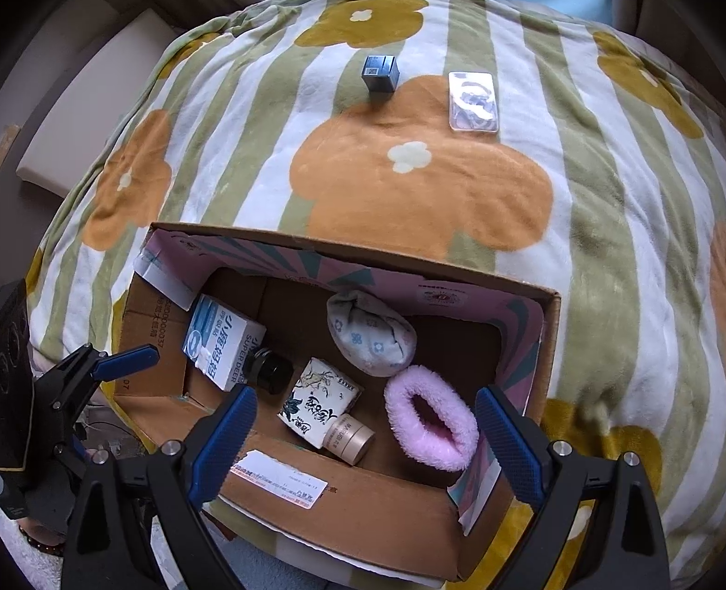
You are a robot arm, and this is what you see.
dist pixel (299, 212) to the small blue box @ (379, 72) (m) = 0.198
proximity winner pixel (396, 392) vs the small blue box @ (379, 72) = pixel (396, 392)
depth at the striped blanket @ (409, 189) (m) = 0.246
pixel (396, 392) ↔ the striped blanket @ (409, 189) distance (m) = 0.177
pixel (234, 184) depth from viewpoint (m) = 0.321
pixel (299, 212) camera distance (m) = 0.274
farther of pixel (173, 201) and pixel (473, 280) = pixel (173, 201)
